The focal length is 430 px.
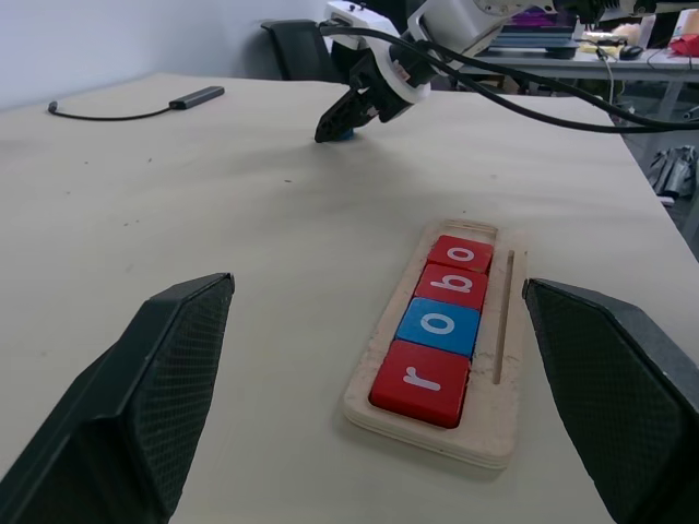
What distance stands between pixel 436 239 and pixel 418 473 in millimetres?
162

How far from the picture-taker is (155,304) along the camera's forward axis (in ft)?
0.242

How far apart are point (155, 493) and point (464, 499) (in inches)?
4.83

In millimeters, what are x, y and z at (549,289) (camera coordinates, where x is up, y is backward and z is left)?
(-6, -93, -43)

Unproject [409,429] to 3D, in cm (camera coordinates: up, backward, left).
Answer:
(-6.4, -16.5, -2.3)

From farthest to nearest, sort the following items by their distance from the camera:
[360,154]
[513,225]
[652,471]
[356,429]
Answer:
1. [360,154]
2. [513,225]
3. [356,429]
4. [652,471]

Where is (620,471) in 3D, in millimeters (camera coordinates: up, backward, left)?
(-33, -68, -43)

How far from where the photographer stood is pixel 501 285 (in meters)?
0.244

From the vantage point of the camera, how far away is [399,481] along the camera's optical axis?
0.521ft

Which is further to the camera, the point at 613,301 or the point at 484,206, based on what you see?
the point at 484,206

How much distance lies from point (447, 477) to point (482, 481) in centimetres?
1.3

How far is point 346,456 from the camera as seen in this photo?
0.552 ft

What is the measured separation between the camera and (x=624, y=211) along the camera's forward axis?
34.0 cm

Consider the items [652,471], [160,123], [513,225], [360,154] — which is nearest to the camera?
[652,471]

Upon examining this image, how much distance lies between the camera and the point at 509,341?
0.207 m

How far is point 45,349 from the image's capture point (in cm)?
21.9

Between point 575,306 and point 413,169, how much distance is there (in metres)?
0.345

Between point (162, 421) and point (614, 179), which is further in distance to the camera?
point (614, 179)

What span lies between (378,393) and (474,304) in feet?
0.257

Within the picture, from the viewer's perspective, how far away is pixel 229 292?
10.1 cm

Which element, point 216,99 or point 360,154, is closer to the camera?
point 360,154

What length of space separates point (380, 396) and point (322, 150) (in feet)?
1.138

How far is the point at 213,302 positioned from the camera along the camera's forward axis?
0.089 m
